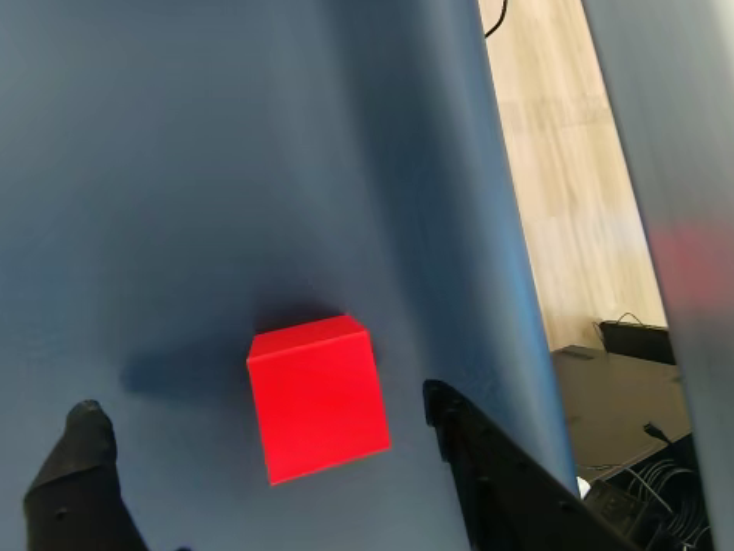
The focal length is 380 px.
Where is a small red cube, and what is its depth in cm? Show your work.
Location: (313, 373)
Endpoints: (257, 411), (378, 384)
Size in pixels = √((378 − 257)² + (411 − 384)²) = 124 px
Real size ≈ 3.5 cm
Depth = focal length × real size ÷ size in pixels = 380 × 3.5 ÷ 124 = 10.7 cm
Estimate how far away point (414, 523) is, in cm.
14.4
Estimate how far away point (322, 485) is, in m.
0.138
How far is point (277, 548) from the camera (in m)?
0.134
